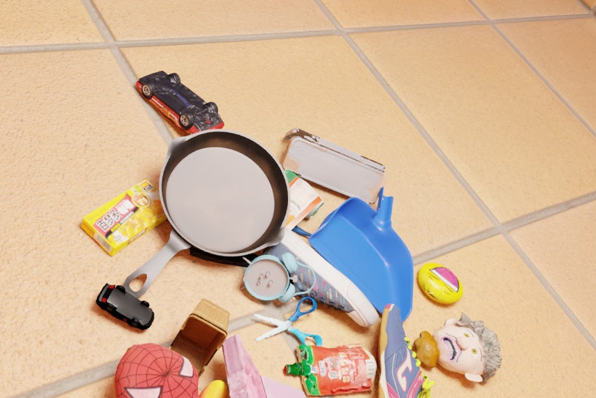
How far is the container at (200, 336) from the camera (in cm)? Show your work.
Edge pixels: (220, 307), (185, 357)
Physical span across the view ≈ 9.0 cm
Span in pixels = √((220 - 185)² + (357 - 307)²) = 61 px
Focal length ≈ 640 px
Distance = focal length × physical span / span in pixels = 640 × 9.0 / 61 = 94.4 cm
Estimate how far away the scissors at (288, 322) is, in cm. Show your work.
Edge pixels: (255, 339), (322, 339)
Physical span across the view ≈ 11.0 cm
Span in pixels = 322 - 255 = 67 px
Distance = focal length × physical span / span in pixels = 640 × 11.0 / 67 = 105.1 cm
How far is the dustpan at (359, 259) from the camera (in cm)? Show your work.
Edge pixels: (322, 222), (411, 310)
Physical span across the view ≈ 23.6 cm
Span in pixels = √((411 - 322)² + (310 - 222)²) = 125 px
Distance = focal length × physical span / span in pixels = 640 × 23.6 / 125 = 120.8 cm
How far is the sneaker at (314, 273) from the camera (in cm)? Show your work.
Edge pixels: (278, 243), (369, 326)
Physical span across the view ≈ 21.5 cm
Span in pixels = √((369 - 278)² + (326 - 243)²) = 123 px
Distance = focal length × physical span / span in pixels = 640 × 21.5 / 123 = 111.9 cm
